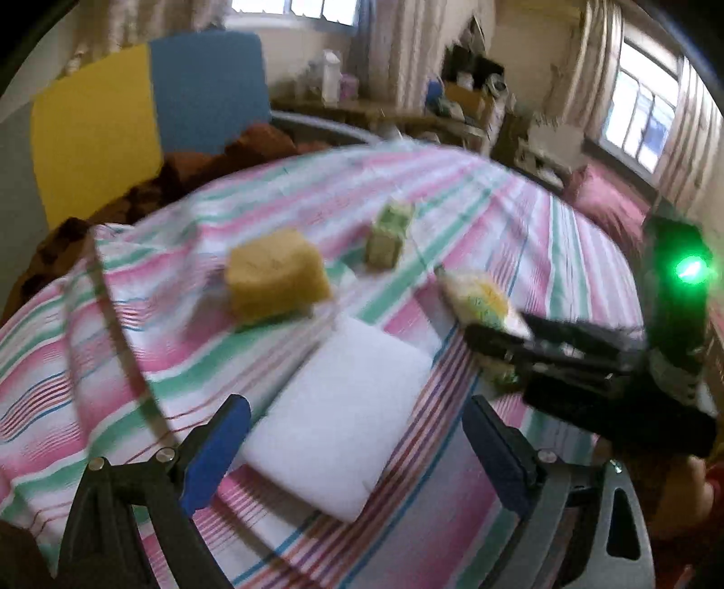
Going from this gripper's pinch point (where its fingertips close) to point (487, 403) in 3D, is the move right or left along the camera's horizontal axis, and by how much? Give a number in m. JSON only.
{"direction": "right", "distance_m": 0.050}

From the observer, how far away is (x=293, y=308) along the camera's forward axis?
6.61 inches

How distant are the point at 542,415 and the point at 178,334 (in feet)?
0.774

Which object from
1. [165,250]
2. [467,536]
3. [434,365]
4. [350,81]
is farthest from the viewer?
[350,81]

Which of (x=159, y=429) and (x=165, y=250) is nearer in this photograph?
(x=159, y=429)

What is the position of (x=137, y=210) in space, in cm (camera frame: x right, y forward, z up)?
(-46.2, 42.3, 22.6)

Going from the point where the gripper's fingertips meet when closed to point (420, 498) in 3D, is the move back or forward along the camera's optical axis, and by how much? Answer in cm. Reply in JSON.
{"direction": "back", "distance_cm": 2.3}

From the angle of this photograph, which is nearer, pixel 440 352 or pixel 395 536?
pixel 395 536

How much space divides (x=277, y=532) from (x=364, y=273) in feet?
0.591

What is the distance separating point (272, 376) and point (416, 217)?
0.233m

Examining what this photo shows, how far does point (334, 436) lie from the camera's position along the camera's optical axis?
0.110 m

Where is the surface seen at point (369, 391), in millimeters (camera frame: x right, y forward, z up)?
(7, 127, -35)

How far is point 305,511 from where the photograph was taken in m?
0.098

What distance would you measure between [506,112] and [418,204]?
8.507 ft

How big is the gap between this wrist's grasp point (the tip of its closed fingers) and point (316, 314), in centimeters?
6.4

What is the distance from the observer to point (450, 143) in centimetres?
150.4

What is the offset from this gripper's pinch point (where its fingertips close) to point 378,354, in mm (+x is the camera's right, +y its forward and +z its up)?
(12, 12, 15)

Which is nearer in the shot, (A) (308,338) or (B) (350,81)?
(A) (308,338)

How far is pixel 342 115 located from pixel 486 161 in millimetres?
517

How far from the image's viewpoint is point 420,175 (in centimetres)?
38.5

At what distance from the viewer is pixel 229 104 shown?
57.6 centimetres

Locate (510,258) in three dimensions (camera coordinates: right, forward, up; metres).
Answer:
(0.169, 0.264, 0.063)

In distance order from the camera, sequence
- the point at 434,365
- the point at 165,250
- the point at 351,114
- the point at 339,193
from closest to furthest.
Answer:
the point at 434,365
the point at 165,250
the point at 339,193
the point at 351,114

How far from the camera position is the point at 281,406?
0.116 metres

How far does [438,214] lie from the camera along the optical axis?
30.3 centimetres

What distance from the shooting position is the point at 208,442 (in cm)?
7.3

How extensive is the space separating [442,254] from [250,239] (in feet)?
0.570
